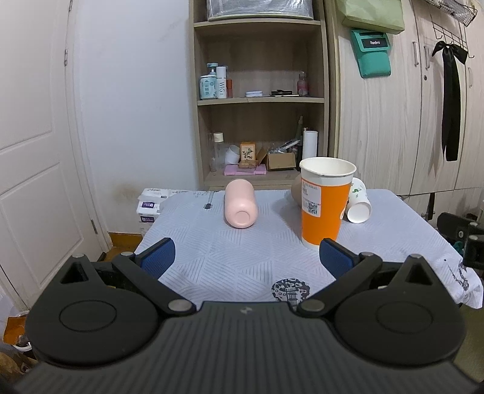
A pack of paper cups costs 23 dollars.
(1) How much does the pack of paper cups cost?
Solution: 23 dollars
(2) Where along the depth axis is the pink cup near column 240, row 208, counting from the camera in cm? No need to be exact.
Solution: 39 centimeters
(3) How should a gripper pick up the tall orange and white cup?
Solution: Grip it gently around the sides so that it isn't crushed.
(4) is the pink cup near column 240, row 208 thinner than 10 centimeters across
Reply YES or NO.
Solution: YES
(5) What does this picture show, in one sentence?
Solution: It shows a robot gripper's view of a cloth-covered table with cups on it, in a room with shelves and cupboards.
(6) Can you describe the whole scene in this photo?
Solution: A black gripper is held in front of a table with a pale cloth, on which several cups are standing or lying. Behind the table is a wooden shelf unit holding bottles, boxes and other small items. There is a white door on the left and pale cupboard doors with things hanging from them on the right.
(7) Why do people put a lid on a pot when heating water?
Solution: A lid keeps the heat in, so the water boils sooner.
